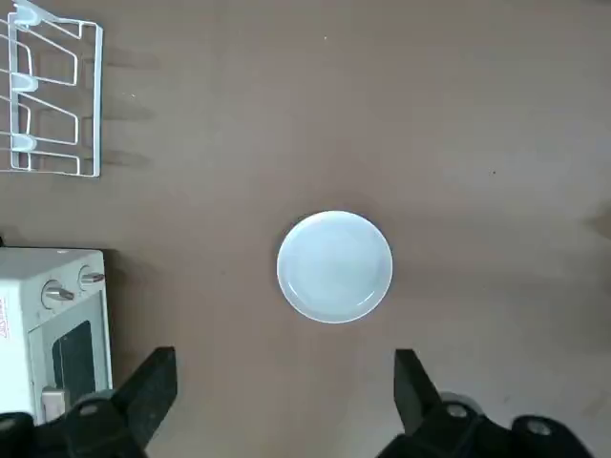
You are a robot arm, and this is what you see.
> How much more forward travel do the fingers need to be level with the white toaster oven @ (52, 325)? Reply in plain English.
293 millimeters or so.
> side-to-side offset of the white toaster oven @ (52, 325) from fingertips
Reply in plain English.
Something like 319 millimeters to the left.
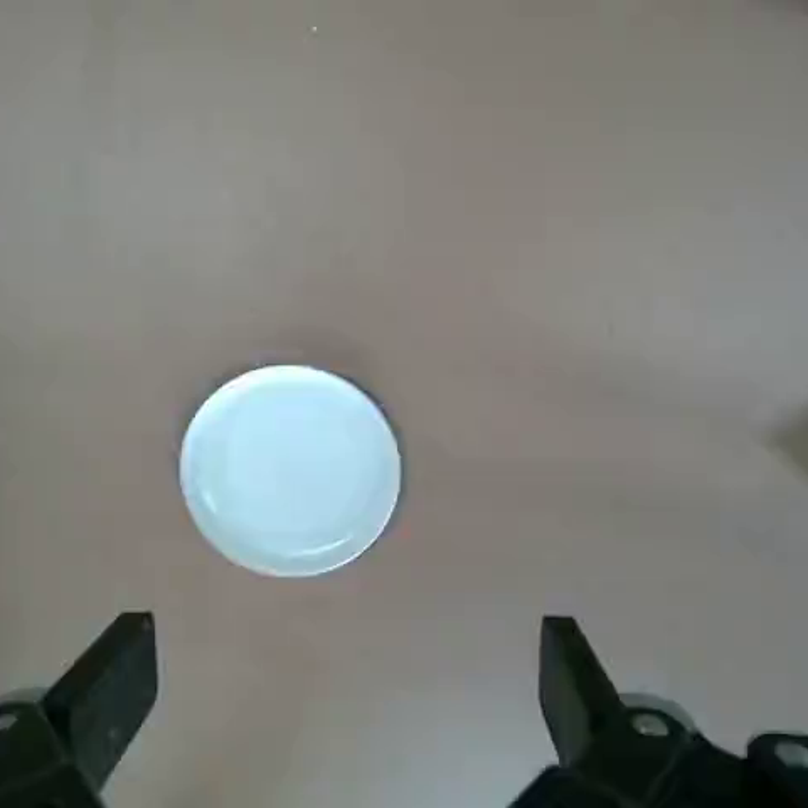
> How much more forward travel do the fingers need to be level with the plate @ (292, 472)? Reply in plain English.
404 millimeters or so.
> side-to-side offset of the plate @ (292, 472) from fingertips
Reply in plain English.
Something like 80 millimeters to the left.
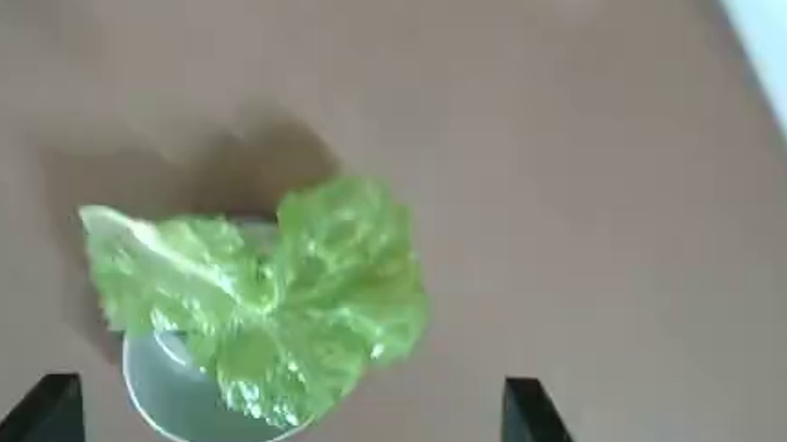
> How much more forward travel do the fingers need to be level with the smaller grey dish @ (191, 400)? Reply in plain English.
195 millimeters or so.
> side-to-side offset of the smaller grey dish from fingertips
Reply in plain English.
Something like 68 millimeters to the left.
